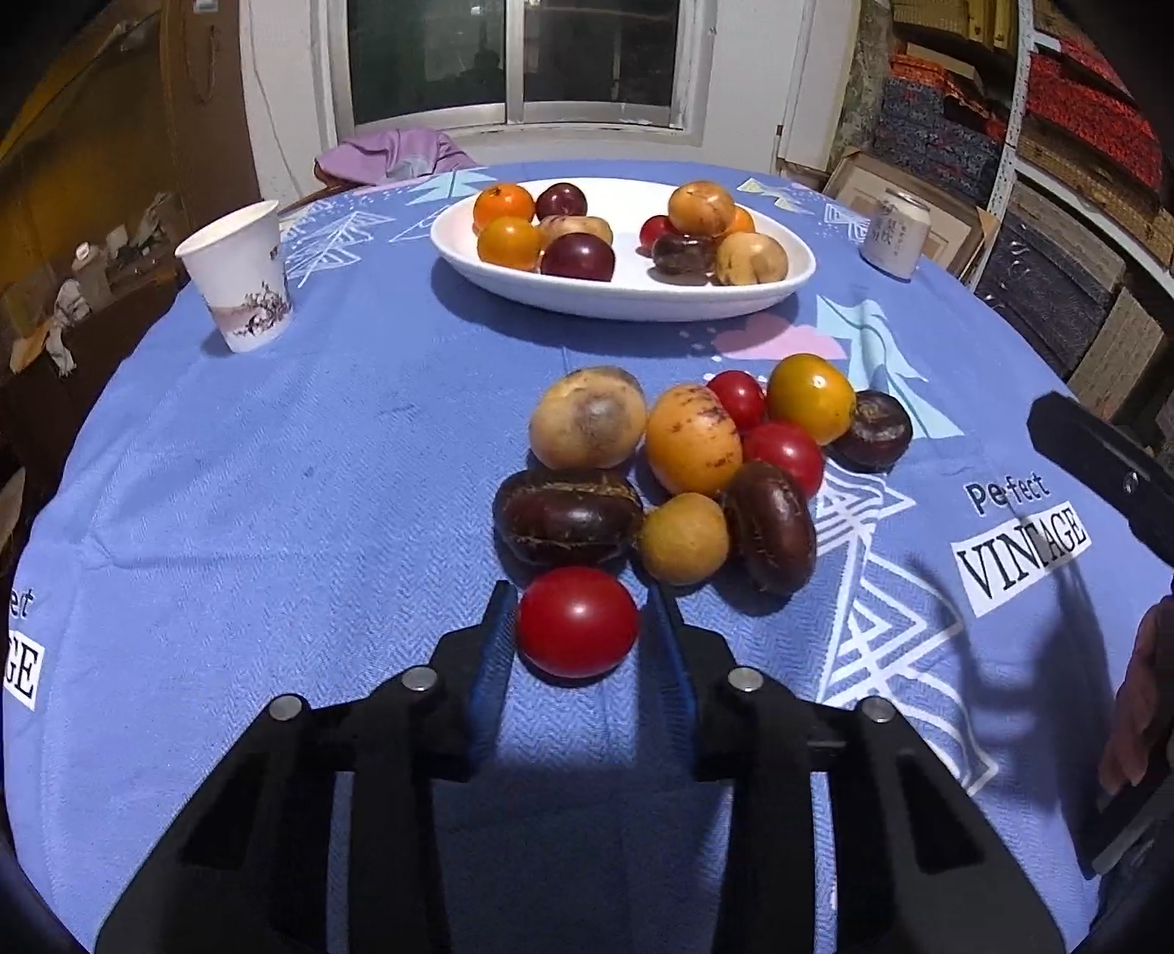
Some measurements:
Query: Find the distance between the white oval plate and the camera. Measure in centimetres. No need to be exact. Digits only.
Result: 19
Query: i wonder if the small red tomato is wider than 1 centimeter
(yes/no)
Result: Yes
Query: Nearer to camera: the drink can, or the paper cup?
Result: paper cup
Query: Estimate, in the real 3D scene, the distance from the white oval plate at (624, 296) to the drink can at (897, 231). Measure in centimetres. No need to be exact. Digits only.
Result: 36
